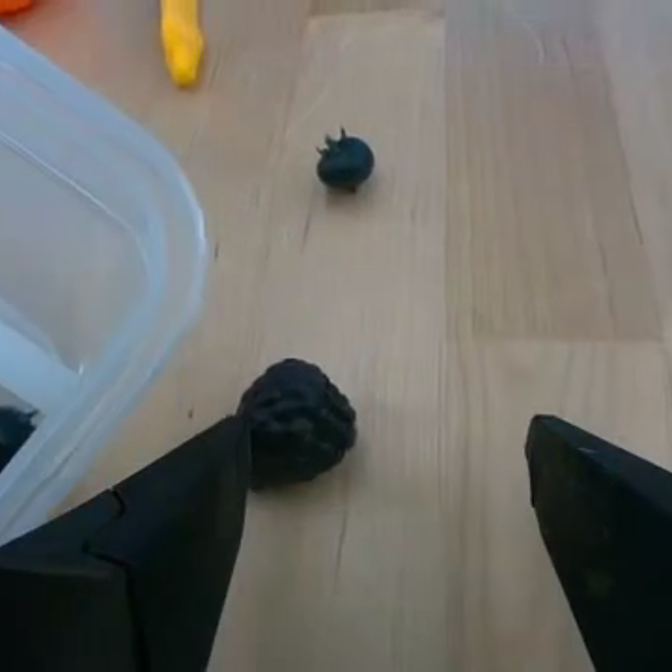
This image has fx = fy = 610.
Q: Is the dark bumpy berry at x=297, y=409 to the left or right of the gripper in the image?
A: left
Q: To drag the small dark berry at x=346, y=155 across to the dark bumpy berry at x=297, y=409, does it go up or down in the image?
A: down
